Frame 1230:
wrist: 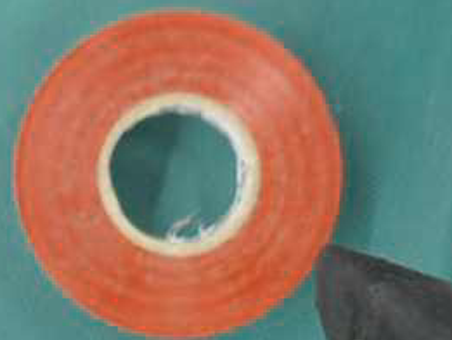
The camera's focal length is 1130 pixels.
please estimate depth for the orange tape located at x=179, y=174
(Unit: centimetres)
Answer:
26.2 cm
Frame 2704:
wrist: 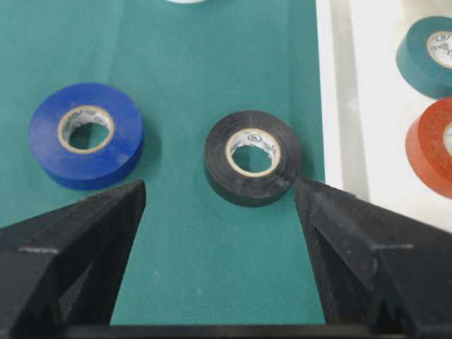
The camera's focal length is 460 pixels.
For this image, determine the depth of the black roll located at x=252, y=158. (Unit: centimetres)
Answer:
32.4 cm
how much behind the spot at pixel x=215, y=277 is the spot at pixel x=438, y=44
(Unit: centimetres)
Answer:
7.5 cm
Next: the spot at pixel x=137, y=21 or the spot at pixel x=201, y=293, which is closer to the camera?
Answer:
the spot at pixel x=201, y=293
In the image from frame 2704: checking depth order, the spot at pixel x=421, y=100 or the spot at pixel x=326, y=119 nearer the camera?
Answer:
the spot at pixel x=326, y=119
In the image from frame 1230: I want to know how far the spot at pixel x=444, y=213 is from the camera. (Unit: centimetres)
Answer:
27.1 cm
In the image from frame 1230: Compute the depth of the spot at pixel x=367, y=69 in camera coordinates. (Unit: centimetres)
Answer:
26.8 cm
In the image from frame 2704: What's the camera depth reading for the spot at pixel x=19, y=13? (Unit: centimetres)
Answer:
36.4 cm
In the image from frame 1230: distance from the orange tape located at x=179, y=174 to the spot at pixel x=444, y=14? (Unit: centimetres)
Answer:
7.2 cm
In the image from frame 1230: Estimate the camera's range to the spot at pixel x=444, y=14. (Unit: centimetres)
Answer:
27.0 cm
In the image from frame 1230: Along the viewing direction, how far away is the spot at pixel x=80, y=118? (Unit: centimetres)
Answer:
24.1 cm
